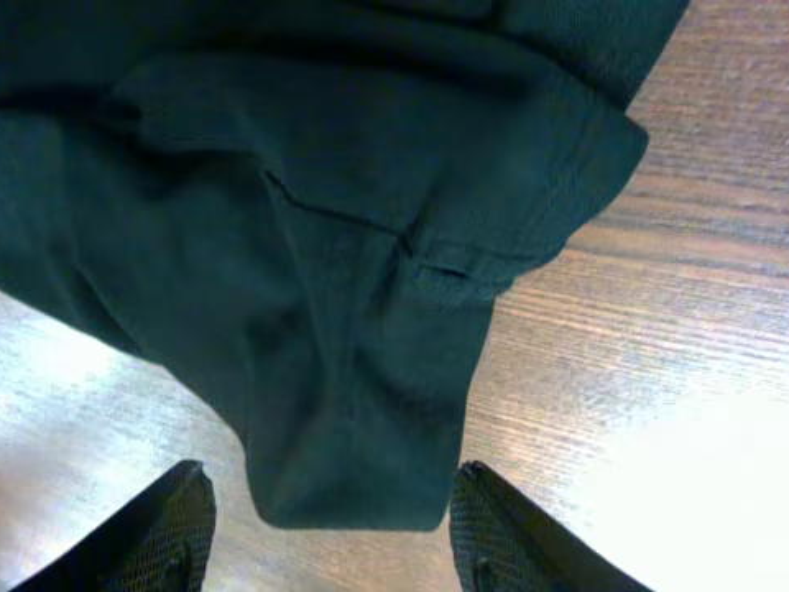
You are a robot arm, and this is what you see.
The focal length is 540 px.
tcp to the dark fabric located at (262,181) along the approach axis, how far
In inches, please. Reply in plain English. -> The remaining forward travel before the fingers are even with the dark fabric located at (262,181) is 5.1 in.
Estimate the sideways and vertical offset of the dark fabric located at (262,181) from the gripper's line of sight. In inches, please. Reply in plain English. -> In the wrist camera view, aligning the jaws with the dark fabric located at (262,181) takes a move of 1.0 in left and 1.0 in up.
